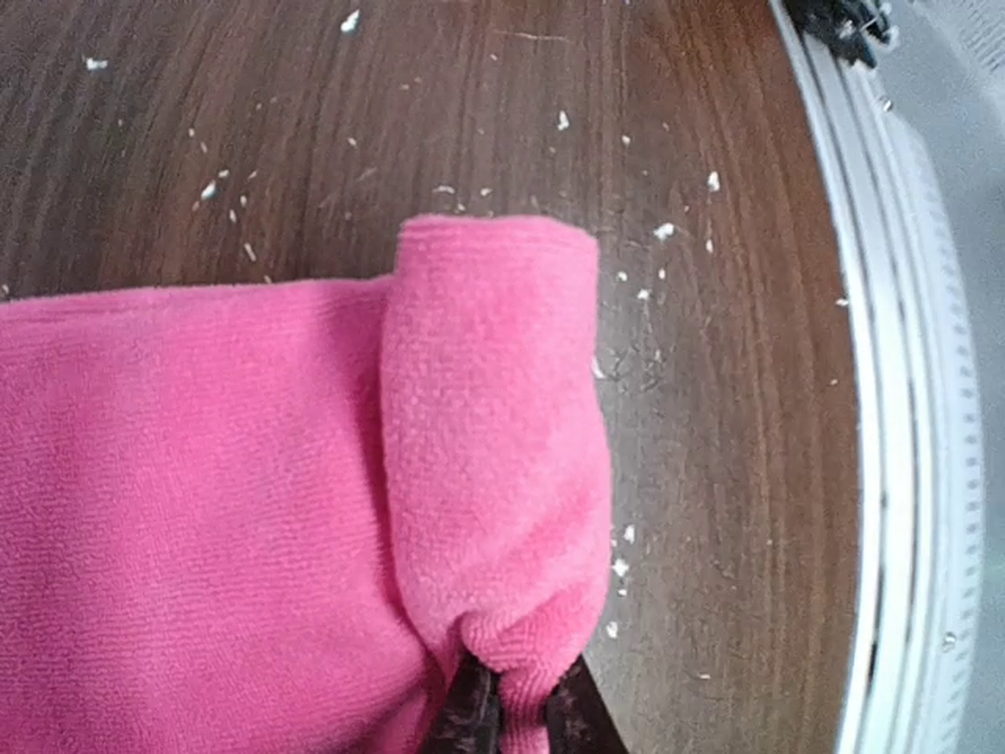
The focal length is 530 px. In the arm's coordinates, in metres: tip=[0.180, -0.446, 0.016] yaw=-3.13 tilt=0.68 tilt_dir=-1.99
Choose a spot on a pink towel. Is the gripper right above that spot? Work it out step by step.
Pink towel: at (280, 495)
Spot straight below the gripper: (521, 666)
Gap right in the image ≈ -0.045 m
Gap up in the image ≈ 0.033 m
Image right, in the arm's axes = (cos(yaw), sin(yaw)) = (cos(-3.13), sin(-3.13)) = (-1.000, -0.012)
Image up, in the arm's axes = (-sin(yaw), cos(yaw)) = (0.012, -1.000)
Move = gap right × image right + gap up × image up = -0.045 × (-1.000, -0.012) + 0.033 × (0.012, -1.000) = (0.045, -0.032) m
Goal = tip + move = (0.180, -0.446) + (0.045, -0.032) = (0.225, -0.478) m
Distance to move = √(0.045² + (-0.032)²) = 0.055 m
Lined up (within 0.02 m)? 0.055 ≥ 0.02, so no
